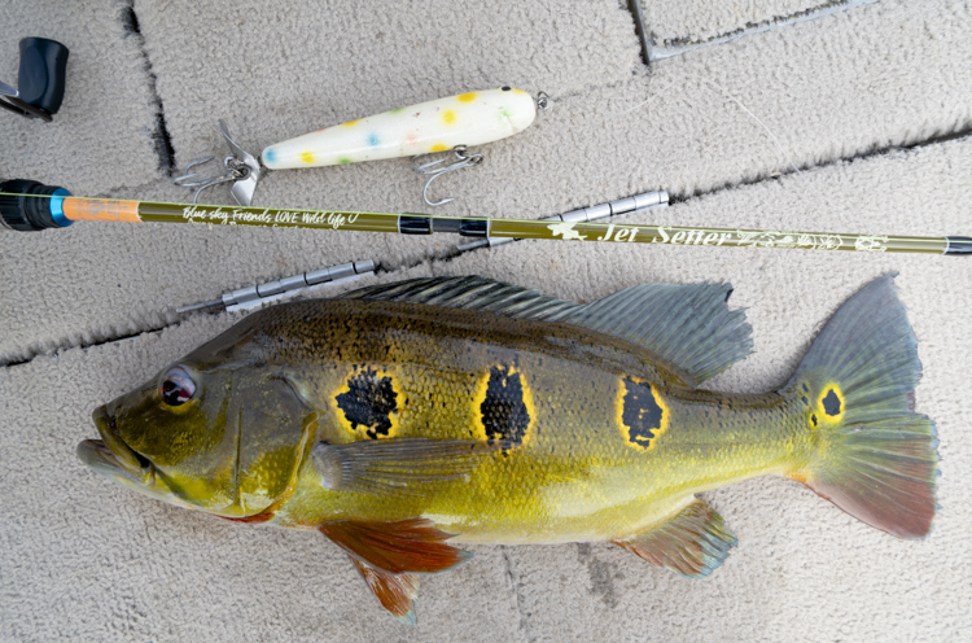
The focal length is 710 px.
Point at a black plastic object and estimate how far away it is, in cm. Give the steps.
Location: (42, 73)
Opposite edges: (40, 38), (44, 110)
Span in the image = sqrt((44 - 40)^2 + (110 - 38)^2) = 72 px
Actual span ≈ 4.2 cm
Distance = focal length * actual span / span in the image = 710 * 4.2 / 72 = 41.4 cm
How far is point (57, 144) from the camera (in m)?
0.428
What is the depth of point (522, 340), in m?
0.345
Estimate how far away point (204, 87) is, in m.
0.427
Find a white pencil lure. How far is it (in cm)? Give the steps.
Location: (390, 139)
Opposite edges: (175, 180), (546, 108)
Span in the image = sqrt((546 - 175)^2 + (180 - 108)^2) = 378 px
Actual span ≈ 20.8 cm
Distance = focal length * actual span / span in the image = 710 * 20.8 / 378 = 39.1 cm
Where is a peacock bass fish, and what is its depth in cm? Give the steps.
Location: (519, 424)
Opposite edges: (78, 450), (927, 418)
Span in the image = sqrt((927 - 78)^2 + (450 - 418)^2) = 850 px
Actual span ≈ 40.5 cm
Distance = focal length * actual span / span in the image = 710 * 40.5 / 850 = 33.8 cm
